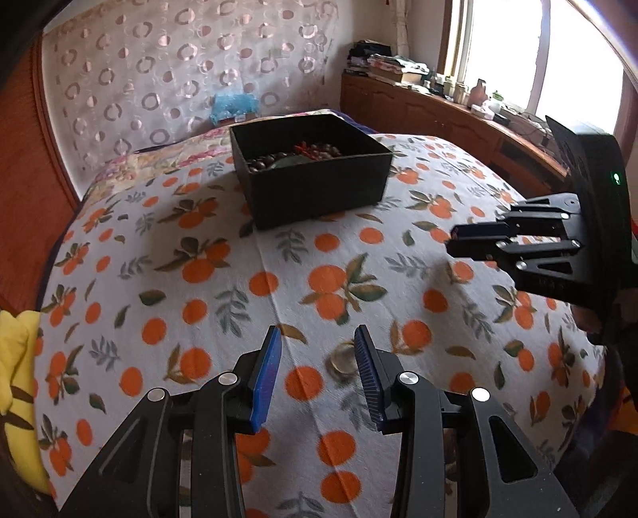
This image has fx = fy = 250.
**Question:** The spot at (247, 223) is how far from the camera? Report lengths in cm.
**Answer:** ~20.9 cm.

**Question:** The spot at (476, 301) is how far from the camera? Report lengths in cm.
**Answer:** ~16.9 cm.

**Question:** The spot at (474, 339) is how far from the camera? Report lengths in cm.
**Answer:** ~14.8 cm.

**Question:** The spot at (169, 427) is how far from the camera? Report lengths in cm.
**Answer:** ~5.4 cm.

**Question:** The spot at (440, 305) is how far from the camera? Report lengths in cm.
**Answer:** ~16.5 cm.

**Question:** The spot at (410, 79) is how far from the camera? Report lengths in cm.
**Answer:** ~126.6 cm.

